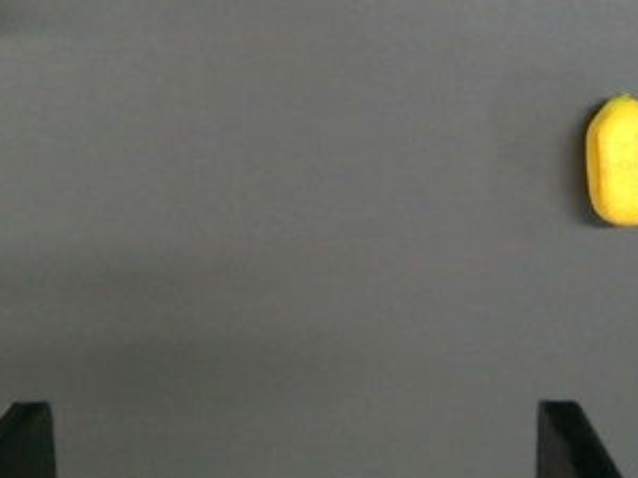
[INFO] the spot at pixel column 585, row 130 depth from viewpoint (centimetres): 56.6
[INFO] camera-to-spot at pixel column 239, row 413 distance (centimetres): 62.1
[INFO] the spot at pixel column 149, row 177 distance from viewpoint (centimetres): 58.2
[INFO] depth to the spot at pixel column 54, row 177 (centimetres): 58.3
[INFO] true distance the spot at pixel column 239, row 413 to the spot at pixel column 149, row 177 (centimetres): 18.5
[INFO] the spot at pixel column 585, row 130 to the spot at pixel column 471, row 211 straight line (centimetres): 9.8
